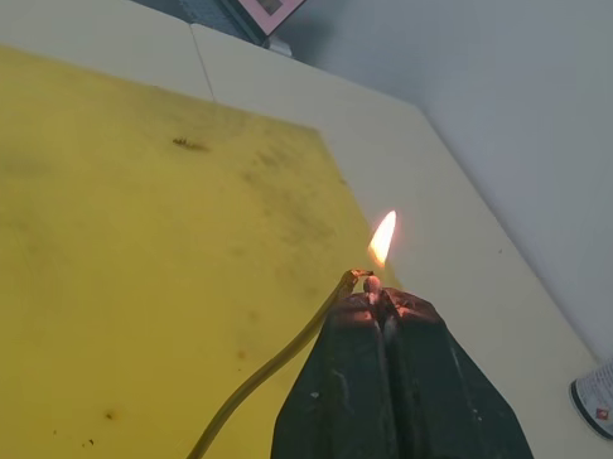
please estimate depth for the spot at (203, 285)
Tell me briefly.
The spot at (203, 285) lies at roughly 30.3 cm from the camera.
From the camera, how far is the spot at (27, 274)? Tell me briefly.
The z-distance from the camera to the spot at (27, 274) is 25.3 cm.
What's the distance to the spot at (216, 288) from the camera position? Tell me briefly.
The spot at (216, 288) is at a depth of 30.6 cm.
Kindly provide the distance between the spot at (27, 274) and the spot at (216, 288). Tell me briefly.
Measured in 3D, the distance from the spot at (27, 274) to the spot at (216, 288) is 10.1 cm.
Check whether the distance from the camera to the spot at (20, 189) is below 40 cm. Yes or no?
yes
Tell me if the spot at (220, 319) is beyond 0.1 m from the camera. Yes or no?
yes
